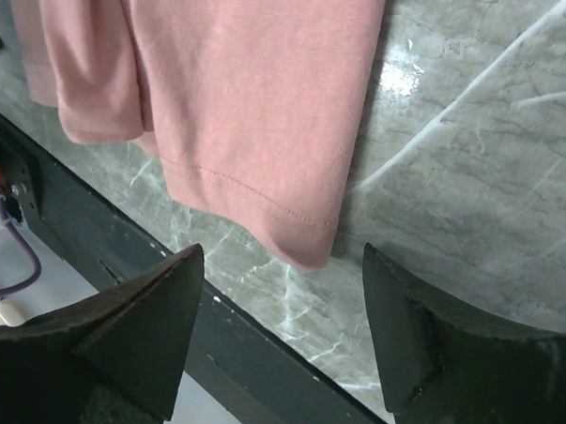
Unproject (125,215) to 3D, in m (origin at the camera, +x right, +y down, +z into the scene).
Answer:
(-0.115, 0.002, 0.273)

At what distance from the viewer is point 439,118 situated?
11.5 centimetres

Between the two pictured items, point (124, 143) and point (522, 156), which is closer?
point (522, 156)

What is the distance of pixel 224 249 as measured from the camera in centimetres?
21.5

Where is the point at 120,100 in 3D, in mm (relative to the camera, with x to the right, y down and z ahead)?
(-80, -55, 183)

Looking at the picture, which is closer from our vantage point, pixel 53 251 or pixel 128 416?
pixel 128 416

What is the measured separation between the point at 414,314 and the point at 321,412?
0.569 ft

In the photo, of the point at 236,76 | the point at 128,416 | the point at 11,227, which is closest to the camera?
the point at 128,416

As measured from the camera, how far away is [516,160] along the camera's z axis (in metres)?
0.107

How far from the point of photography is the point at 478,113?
0.354 feet

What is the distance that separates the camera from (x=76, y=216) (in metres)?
0.318

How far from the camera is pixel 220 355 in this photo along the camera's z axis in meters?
0.269

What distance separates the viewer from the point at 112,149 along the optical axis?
244 mm

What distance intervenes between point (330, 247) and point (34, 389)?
116 mm

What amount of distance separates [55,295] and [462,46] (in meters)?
0.514

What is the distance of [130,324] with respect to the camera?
85mm

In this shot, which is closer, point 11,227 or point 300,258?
point 300,258

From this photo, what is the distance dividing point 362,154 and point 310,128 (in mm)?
22

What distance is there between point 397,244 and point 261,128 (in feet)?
0.240

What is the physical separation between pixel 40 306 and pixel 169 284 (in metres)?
0.529

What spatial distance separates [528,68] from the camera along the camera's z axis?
0.096 m

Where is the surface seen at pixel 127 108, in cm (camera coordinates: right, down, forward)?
(-7.8, -5.2, 18.5)

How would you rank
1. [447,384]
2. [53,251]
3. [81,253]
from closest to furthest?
1. [447,384]
2. [81,253]
3. [53,251]
